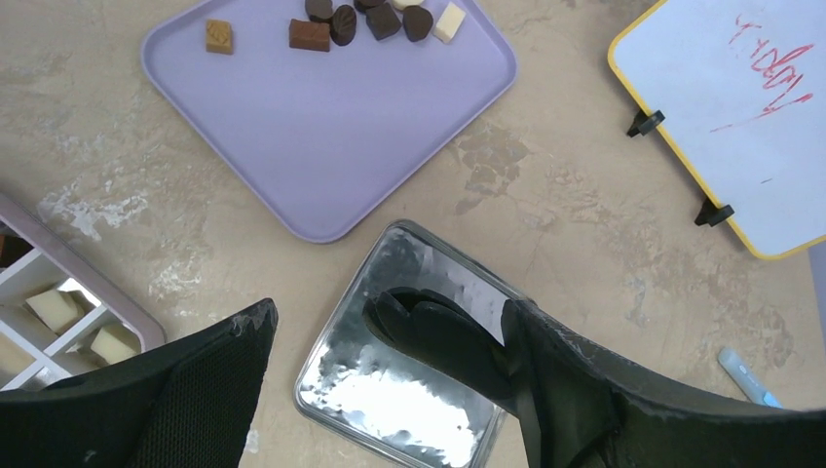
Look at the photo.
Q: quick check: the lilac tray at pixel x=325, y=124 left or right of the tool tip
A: Left
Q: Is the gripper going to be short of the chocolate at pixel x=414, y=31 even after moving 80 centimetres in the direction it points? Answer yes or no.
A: No
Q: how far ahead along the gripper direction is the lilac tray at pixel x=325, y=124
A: 24.8 centimetres
